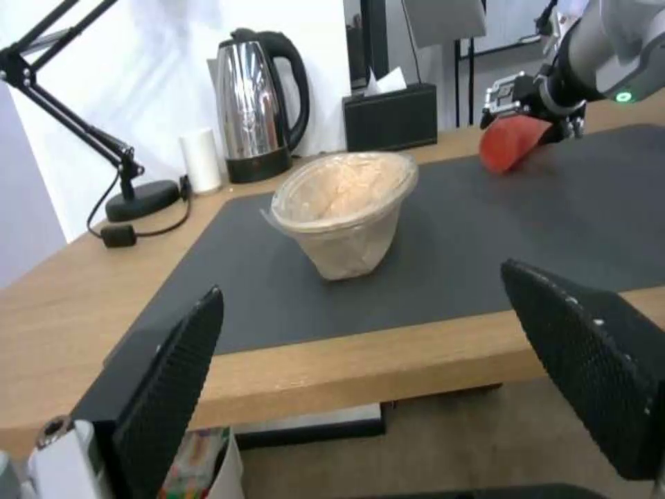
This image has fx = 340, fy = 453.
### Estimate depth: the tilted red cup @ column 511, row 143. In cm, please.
49.2 cm

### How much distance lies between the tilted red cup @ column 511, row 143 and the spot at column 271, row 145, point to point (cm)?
47.2 cm

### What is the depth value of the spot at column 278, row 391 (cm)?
25.0 cm

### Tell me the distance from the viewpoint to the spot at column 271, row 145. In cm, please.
73.8 cm

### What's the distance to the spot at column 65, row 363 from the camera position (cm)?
33.4 cm

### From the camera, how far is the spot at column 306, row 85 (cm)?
75.0 cm

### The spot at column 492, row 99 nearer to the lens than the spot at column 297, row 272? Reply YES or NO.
NO

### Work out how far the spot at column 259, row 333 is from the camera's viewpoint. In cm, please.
30.6 cm

